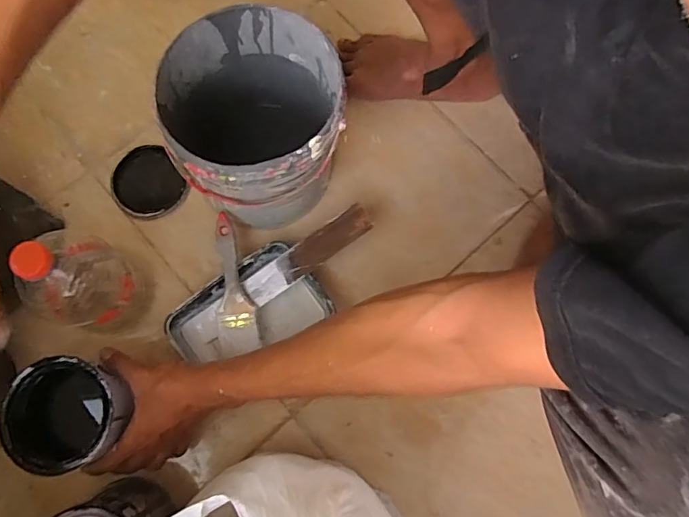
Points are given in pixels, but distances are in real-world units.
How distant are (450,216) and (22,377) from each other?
50.6 cm

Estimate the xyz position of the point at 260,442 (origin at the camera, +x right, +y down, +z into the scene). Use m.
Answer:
(-0.098, 0.211, 0.580)

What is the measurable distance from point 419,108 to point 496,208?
164 mm

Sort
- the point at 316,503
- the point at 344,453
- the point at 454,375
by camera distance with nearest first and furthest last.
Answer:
the point at 316,503 < the point at 454,375 < the point at 344,453

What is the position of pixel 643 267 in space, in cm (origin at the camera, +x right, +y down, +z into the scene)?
(14.9, 0.4, 26.8)

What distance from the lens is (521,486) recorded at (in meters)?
0.587

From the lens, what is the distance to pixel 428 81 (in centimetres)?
53.7

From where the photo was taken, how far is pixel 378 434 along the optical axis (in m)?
0.594

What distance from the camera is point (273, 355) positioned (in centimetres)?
42.6

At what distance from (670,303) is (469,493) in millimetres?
411

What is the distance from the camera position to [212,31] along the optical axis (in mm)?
496

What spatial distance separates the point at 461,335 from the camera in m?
0.343

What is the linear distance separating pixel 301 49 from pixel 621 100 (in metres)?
0.343

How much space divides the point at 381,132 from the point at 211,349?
1.140ft

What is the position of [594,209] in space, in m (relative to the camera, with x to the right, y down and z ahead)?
(0.165, -0.033, 0.353)

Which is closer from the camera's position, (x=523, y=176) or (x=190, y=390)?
(x=190, y=390)

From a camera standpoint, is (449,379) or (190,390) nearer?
(449,379)

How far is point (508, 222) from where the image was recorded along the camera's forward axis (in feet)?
2.148

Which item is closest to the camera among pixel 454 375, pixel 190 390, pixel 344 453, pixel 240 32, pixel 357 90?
pixel 454 375

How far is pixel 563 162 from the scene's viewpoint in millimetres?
365

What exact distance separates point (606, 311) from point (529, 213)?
0.427 m

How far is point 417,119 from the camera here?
2.208 feet

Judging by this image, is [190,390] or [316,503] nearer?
[316,503]
